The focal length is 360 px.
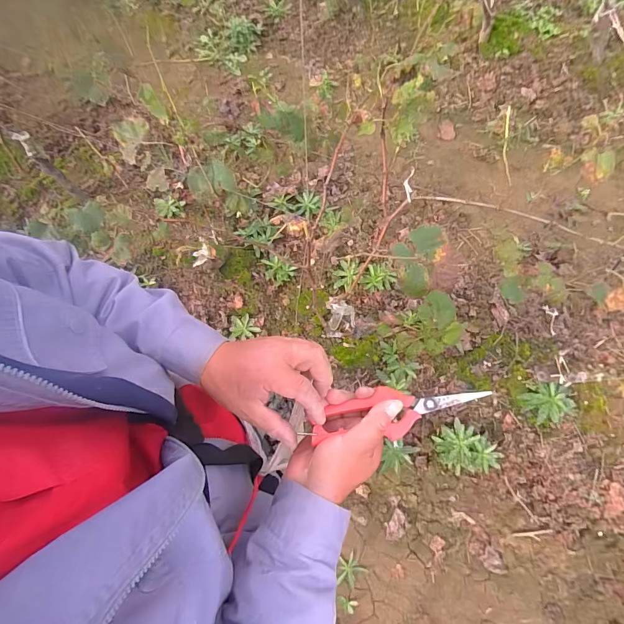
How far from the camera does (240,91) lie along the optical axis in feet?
6.040

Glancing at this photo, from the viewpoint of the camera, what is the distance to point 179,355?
37.9 cm

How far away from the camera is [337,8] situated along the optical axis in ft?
6.567

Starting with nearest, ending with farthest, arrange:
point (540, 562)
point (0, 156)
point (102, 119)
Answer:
1. point (540, 562)
2. point (0, 156)
3. point (102, 119)

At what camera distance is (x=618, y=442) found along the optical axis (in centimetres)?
126.5

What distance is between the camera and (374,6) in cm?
199.1

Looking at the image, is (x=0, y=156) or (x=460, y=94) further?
(x=460, y=94)

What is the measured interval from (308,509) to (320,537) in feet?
0.088

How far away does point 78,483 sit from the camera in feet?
0.788

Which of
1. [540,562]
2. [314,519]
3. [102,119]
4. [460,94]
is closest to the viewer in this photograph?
[314,519]

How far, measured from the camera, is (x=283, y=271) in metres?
1.533

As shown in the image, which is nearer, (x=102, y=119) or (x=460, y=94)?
(x=102, y=119)

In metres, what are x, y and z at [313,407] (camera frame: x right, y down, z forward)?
(0.002, 0.092, 0.348)

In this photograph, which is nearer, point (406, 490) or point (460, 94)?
point (406, 490)

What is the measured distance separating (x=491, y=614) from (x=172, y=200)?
6.378ft

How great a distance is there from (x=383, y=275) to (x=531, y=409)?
755 millimetres

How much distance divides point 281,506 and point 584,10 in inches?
102.25

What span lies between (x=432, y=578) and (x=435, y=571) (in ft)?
0.080

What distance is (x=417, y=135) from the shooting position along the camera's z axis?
1.836m

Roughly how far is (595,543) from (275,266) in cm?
151.0

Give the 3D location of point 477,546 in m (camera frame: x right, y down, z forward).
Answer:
(0.567, 0.806, 1.233)

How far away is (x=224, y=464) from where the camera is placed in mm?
404

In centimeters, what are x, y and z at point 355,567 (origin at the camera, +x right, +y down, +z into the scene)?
(14.7, 86.8, 121.9)
